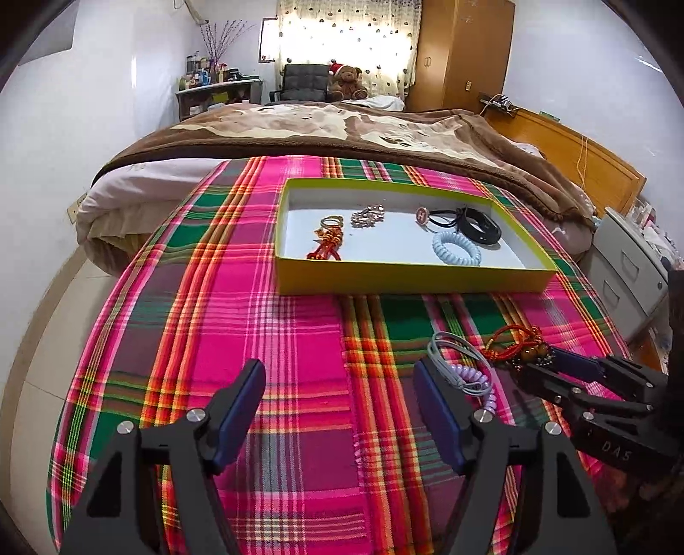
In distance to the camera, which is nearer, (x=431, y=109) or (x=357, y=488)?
(x=357, y=488)

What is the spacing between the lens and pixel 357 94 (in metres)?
1.891

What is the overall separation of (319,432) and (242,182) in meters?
0.330

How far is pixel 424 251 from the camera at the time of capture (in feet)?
0.804

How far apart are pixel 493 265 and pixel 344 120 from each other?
115.7 cm

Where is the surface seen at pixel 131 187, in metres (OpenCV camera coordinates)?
(-0.473, -0.245, 0.429)

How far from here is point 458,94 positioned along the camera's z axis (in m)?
1.427

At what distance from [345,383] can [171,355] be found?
0.114 meters

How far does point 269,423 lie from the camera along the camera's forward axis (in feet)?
0.410

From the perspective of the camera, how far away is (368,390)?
0.477ft

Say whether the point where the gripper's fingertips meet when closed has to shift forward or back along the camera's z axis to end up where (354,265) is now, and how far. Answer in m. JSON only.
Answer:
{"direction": "forward", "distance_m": 0.042}

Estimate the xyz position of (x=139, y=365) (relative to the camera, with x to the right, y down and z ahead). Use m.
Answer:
(-0.130, 0.047, 0.131)

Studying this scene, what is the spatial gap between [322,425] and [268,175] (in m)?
0.344

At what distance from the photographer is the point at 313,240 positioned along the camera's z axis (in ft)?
0.779

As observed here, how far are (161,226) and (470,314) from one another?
32.1 cm

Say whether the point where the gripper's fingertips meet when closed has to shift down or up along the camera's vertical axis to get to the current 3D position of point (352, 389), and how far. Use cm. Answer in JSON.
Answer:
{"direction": "down", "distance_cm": 2.0}

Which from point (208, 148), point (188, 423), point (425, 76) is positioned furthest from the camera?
point (425, 76)

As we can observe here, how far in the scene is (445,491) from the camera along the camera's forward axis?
0.102m

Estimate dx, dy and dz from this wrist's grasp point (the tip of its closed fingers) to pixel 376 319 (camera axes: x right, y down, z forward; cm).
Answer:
(2.7, -1.7, 5.3)

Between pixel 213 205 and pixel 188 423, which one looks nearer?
pixel 188 423

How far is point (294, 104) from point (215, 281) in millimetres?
1751

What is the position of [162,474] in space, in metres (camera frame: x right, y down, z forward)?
(-0.092, 0.095, 0.090)

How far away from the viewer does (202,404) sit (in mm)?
125

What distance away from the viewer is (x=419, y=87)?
178.2cm

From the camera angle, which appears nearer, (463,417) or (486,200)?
(463,417)

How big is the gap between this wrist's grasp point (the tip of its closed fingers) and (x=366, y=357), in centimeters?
3.6

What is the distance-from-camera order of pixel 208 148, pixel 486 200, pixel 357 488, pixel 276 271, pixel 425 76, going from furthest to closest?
1. pixel 425 76
2. pixel 208 148
3. pixel 486 200
4. pixel 276 271
5. pixel 357 488
